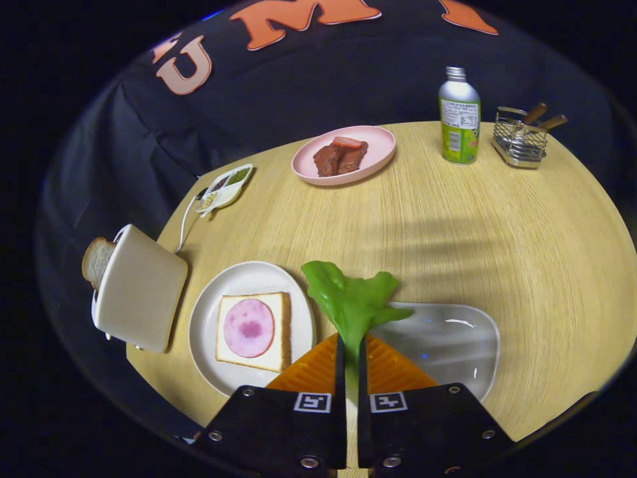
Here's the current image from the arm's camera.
The round white plate at [208, 318] and the point at [312, 146]: distance? Reply in plain English. The distance from the round white plate at [208, 318] to the point at [312, 146] is 0.421 m.
I want to know how far the floppy bright green leafy greens at [350, 299] is from the camera. Reply in plain English. The floppy bright green leafy greens at [350, 299] lies at roughly 0.161 m from the camera.
I'd like the distance from the camera to the round white plate at [208, 318]. Reply in plain English. Measured from the camera, the round white plate at [208, 318] is 0.261 m away.
Could you work out the distance between the floppy bright green leafy greens at [350, 299] and the round pale wooden table at [518, 251]? Reply in plain English. The straight-line distance between the floppy bright green leafy greens at [350, 299] and the round pale wooden table at [518, 251] is 0.198 m.
